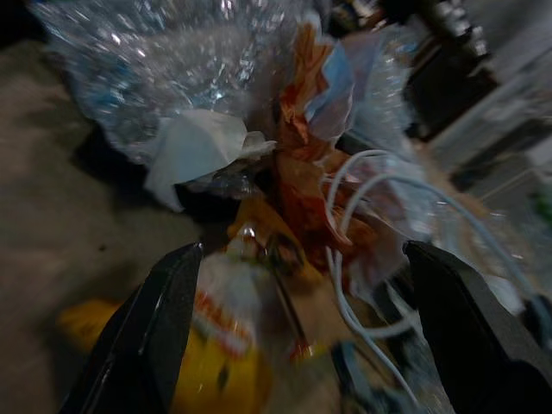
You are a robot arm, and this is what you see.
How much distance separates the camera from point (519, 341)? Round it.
Its depth is about 7 centimetres.
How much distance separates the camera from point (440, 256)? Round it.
Its depth is about 9 centimetres.
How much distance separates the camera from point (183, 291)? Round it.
Its depth is about 9 centimetres.
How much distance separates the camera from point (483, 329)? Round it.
Its depth is about 7 centimetres.
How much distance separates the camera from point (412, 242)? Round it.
Its depth is about 11 centimetres.
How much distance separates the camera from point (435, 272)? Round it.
Its depth is about 9 centimetres.
